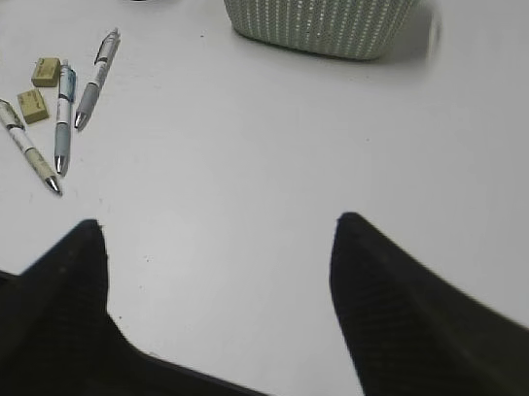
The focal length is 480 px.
Input: How wide must the gripper open to fit around the tan eraser seen at (32,105)?
A. 22 millimeters
B. 5 millimeters
C. 2 millimeters
D. 11 millimeters
Output: A
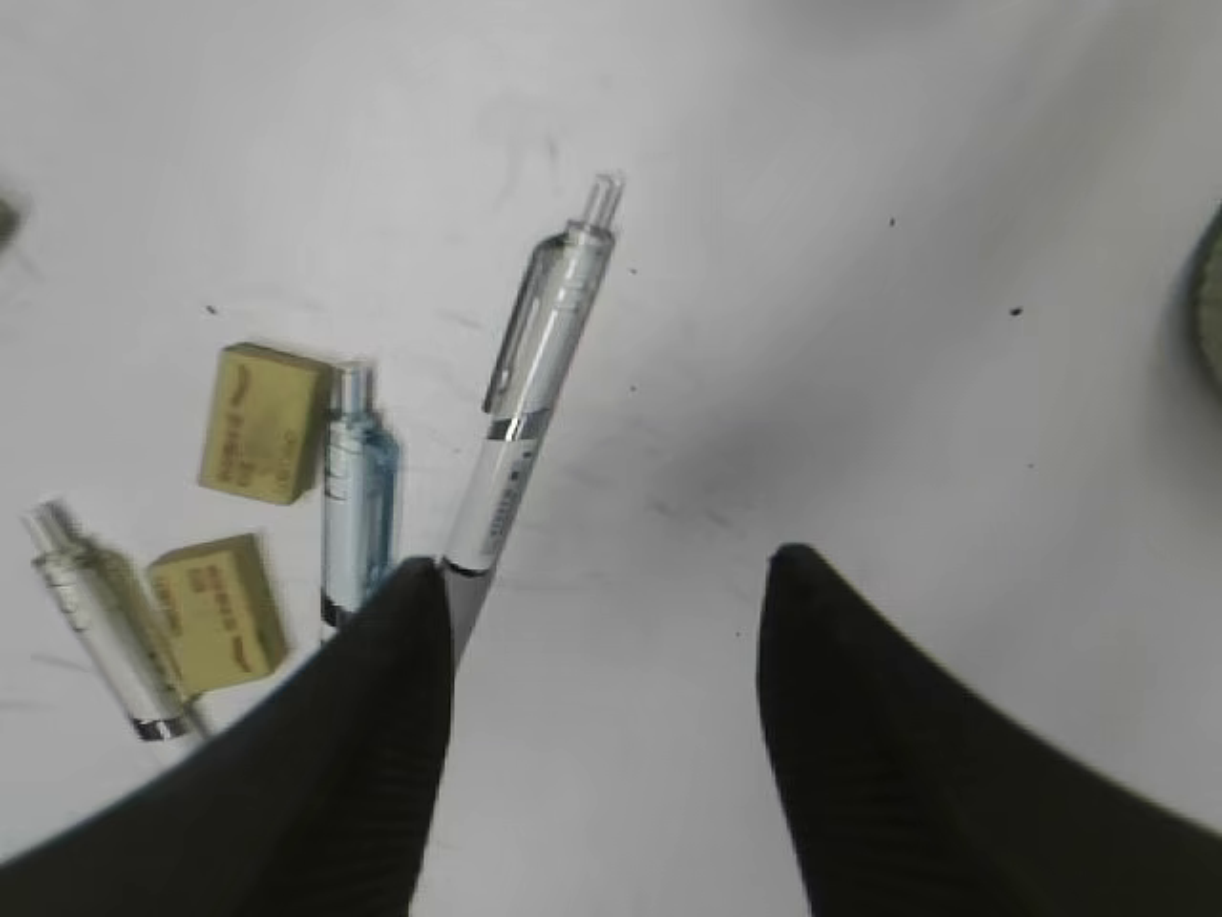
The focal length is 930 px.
Input: How wide must the gripper open to fit around the eraser seen at (273,392)?
A. 96 millimeters
B. 47 millimeters
C. 196 millimeters
D. 23 millimeters
Output: D
